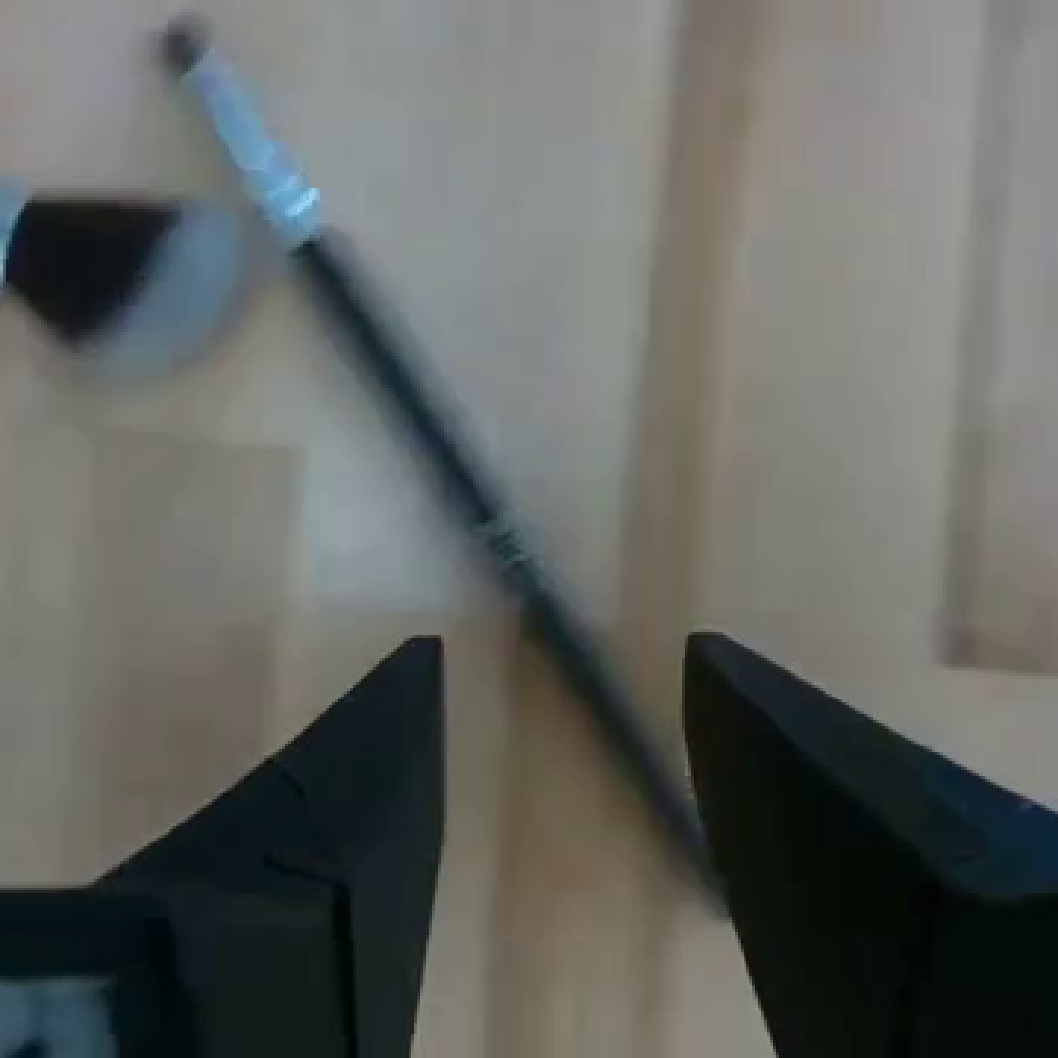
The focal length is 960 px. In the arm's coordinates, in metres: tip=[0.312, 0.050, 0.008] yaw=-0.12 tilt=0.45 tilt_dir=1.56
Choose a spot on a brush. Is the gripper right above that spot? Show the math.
Brush: at (121, 268)
Going straight down, the gripper lands at: (577, 671)
Offset right in the picture ≈ -0.058 m
Offset up in the picture ≈ 0.052 m
Picture right, in the arm's axes = (cos(yaw), sin(yaw)) = (cos(-0.12), sin(-0.12)) = (0.993, -0.120)
Picture up, in the arm's axes = (-sin(yaw), cos(yaw)) = (0.120, 0.993)
Move = offset right · picture right + offset up · picture up = -0.058 · (0.993, -0.120) + 0.052 · (0.120, 0.993) = (-0.051, 0.059) m
Goal = tip + move = (0.312, 0.050) + (-0.051, 0.059) = (0.261, 0.109) m
Distance to move = √((-0.051)² + 0.059²) = 0.078 m
Lined up (within 0.02 m)? 0.078 ≥ 0.02, so no
